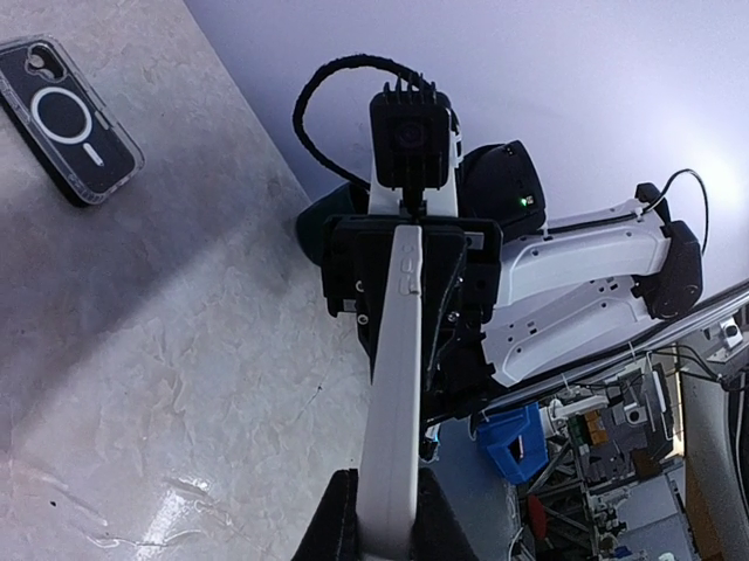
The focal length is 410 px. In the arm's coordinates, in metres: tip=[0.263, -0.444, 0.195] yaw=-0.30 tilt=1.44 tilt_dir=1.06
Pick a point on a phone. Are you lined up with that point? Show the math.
Phone: pixel (84, 149)
Going straight down, the gripper lands at: (90, 521)
Error right in the image: about -0.132 m
Error up in the image: about 0.205 m
Image right, in the arm's axes = (cos(yaw), sin(yaw)) = (cos(-0.30), sin(-0.30)) = (0.955, -0.296)
Image up, in the arm's axes = (-sin(yaw), cos(yaw)) = (0.296, 0.955)
Move = error right * image right + error up * image up = -0.132 * (0.955, -0.296) + 0.205 * (0.296, 0.955) = (-0.065, 0.235) m
Target = tip + move = (0.263, -0.444) + (-0.065, 0.235) = (0.198, -0.209) m
Distance to move = sqrt((-0.065)^2 + 0.235^2) = 0.244 m
Lined up (within 0.02 m)? 0.244 >= 0.02, so no
